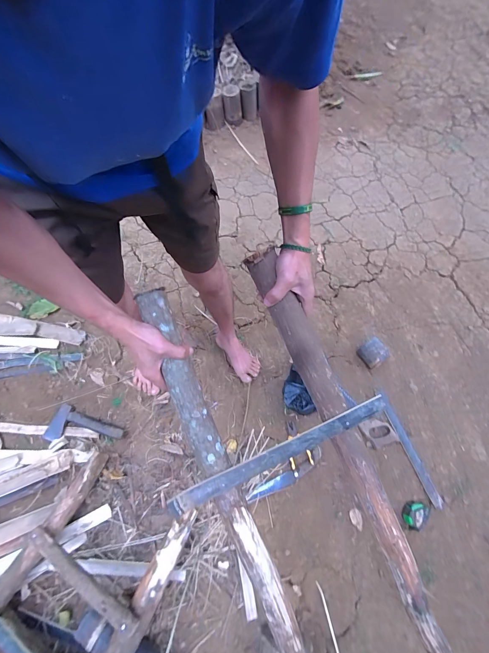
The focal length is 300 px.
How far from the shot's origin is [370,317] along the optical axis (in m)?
1.257

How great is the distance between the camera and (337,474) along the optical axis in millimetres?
1034

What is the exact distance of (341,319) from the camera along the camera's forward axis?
125.9cm

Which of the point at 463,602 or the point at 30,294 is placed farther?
the point at 30,294

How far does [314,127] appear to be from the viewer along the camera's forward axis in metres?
0.436

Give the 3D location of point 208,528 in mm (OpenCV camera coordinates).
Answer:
(-112, 627, 932)

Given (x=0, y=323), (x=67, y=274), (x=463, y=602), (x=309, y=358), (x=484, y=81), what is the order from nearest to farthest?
(x=67, y=274), (x=309, y=358), (x=463, y=602), (x=0, y=323), (x=484, y=81)

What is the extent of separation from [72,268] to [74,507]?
846mm

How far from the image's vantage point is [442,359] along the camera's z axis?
1.198 m

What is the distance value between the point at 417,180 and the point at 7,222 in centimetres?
183.1

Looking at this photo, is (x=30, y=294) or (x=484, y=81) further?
(x=484, y=81)

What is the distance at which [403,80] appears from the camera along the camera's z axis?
74.65 inches

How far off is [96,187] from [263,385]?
86.2cm

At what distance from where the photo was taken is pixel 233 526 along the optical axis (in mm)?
508

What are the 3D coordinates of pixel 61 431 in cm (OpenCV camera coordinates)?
(-63.6, 36.1, 103.2)

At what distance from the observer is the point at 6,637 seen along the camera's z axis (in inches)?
28.86

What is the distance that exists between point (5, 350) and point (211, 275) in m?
0.956

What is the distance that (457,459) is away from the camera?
1.058 metres

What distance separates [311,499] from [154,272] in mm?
1063

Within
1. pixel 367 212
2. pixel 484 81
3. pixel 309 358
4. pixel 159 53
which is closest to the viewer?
pixel 159 53

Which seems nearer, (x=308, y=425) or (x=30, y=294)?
(x=308, y=425)

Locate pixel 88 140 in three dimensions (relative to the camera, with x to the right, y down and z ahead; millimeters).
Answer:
(-145, -172, 278)

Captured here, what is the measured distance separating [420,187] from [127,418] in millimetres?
1770
